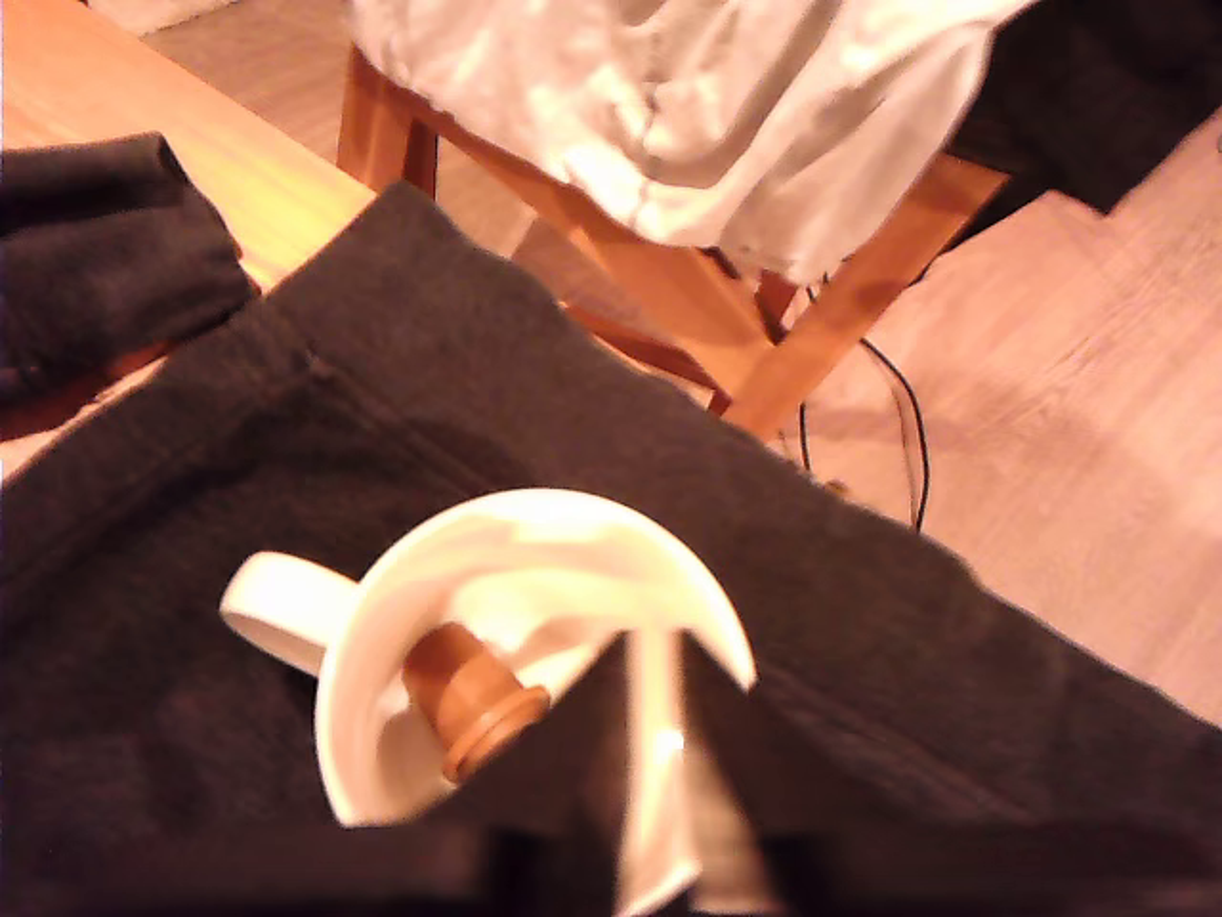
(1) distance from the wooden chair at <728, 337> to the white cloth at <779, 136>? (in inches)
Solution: 5 inches.
